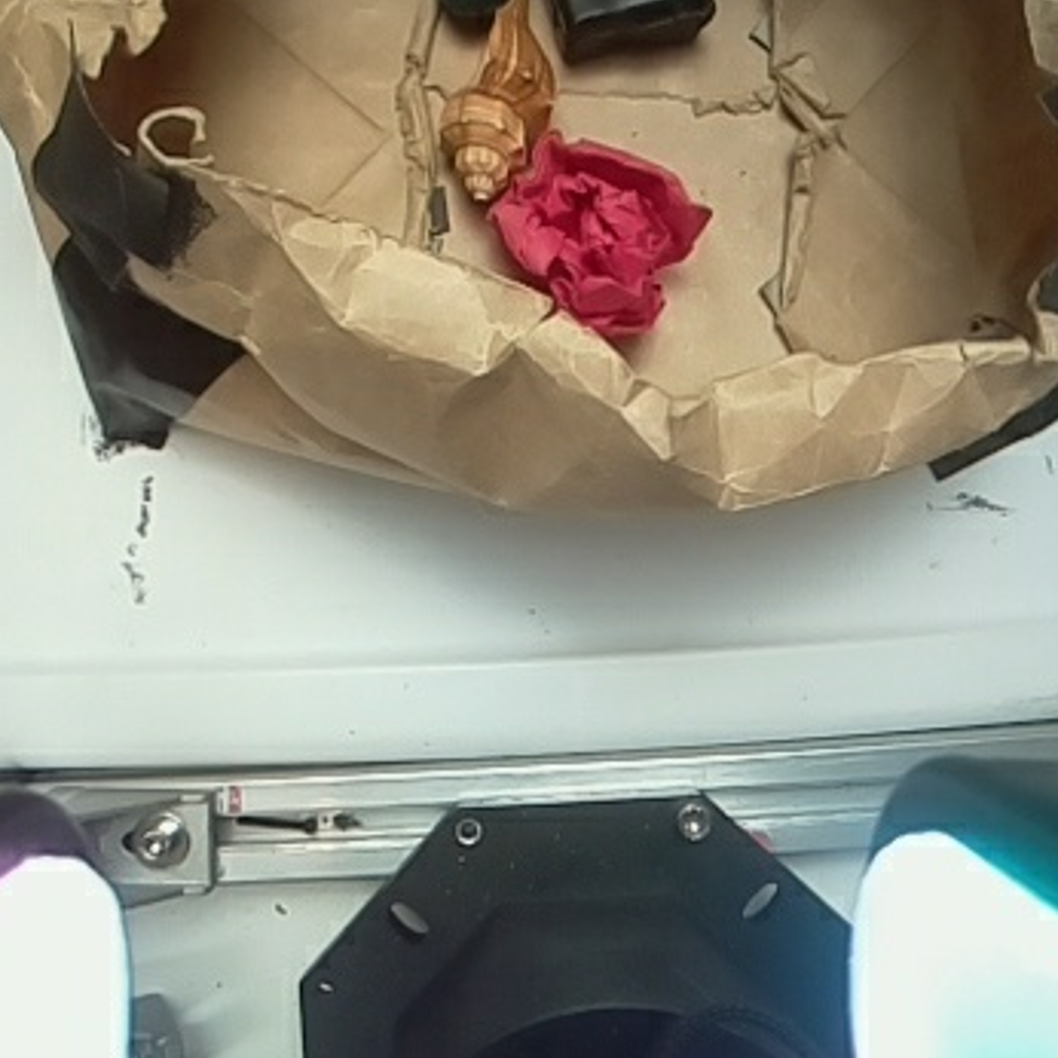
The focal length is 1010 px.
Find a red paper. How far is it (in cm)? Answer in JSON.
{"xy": [594, 221], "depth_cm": 27.0}
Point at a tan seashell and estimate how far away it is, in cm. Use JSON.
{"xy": [496, 114], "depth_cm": 26.7}
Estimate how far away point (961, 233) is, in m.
0.287
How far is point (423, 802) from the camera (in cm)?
28.4
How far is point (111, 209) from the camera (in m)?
0.190
